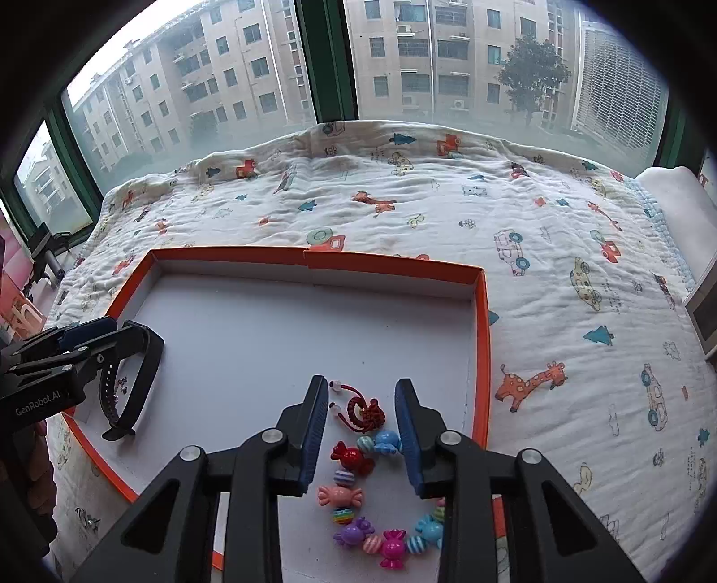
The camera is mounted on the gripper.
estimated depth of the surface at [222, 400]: 5.9 inches.
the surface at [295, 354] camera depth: 6.5 inches.
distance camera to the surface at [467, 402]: 5.2 inches.
